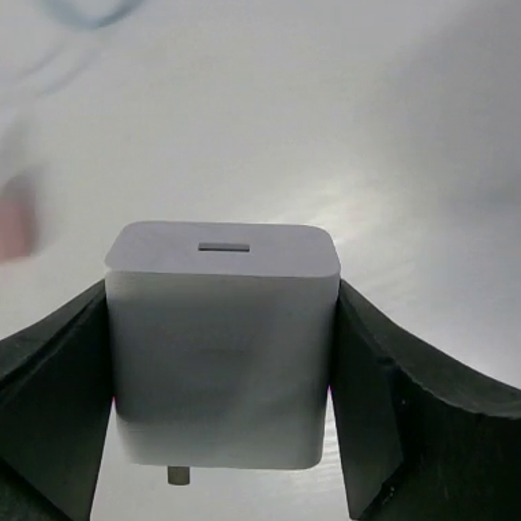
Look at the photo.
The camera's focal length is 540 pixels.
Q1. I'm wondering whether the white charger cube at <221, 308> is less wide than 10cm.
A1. Yes

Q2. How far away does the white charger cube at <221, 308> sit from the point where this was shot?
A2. 11.8cm from the camera.

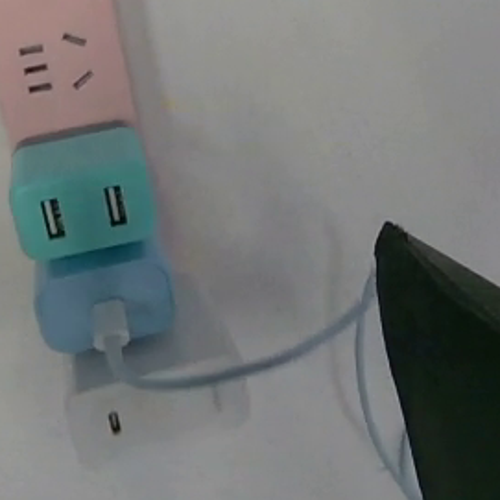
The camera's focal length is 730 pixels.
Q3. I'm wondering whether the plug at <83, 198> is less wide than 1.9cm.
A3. No

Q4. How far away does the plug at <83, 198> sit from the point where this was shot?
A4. 20.3cm from the camera.

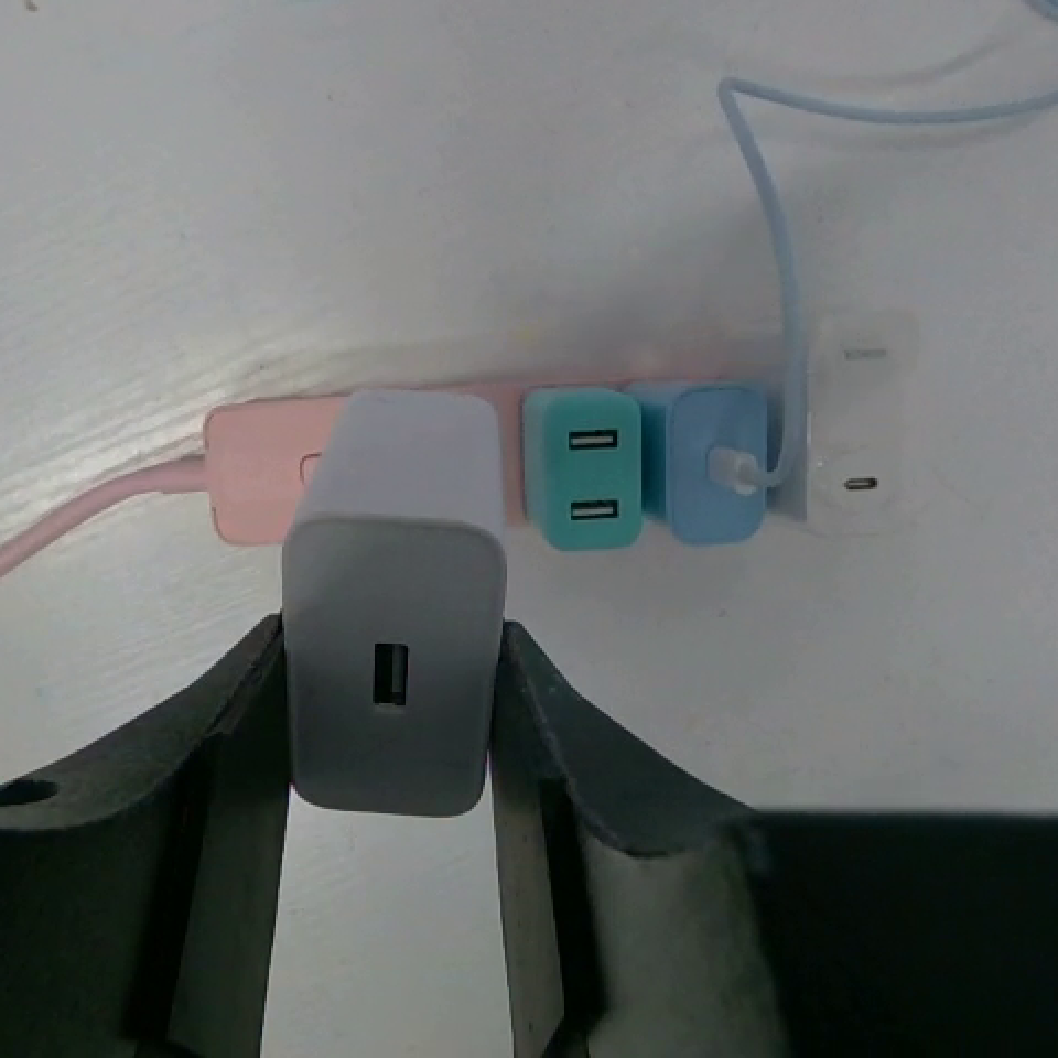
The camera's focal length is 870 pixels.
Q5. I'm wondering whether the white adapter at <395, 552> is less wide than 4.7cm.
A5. Yes

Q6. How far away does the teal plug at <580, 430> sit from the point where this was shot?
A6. 21.8cm from the camera.

